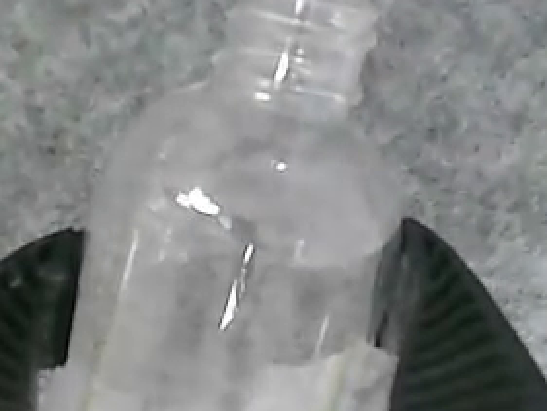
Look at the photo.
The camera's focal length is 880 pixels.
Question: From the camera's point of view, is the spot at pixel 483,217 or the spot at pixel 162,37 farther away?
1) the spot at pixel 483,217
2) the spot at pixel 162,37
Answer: 1) the spot at pixel 483,217

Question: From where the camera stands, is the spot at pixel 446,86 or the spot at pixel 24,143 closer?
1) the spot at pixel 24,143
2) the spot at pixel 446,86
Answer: 1) the spot at pixel 24,143

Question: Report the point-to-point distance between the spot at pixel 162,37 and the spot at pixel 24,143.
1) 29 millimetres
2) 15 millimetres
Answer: 1) 29 millimetres

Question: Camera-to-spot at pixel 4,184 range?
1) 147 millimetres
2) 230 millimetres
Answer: 1) 147 millimetres

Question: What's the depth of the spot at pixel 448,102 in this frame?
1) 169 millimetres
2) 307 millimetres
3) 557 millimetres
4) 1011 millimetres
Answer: 1) 169 millimetres

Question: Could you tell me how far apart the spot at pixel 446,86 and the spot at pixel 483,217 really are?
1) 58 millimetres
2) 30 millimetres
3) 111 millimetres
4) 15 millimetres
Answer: 2) 30 millimetres

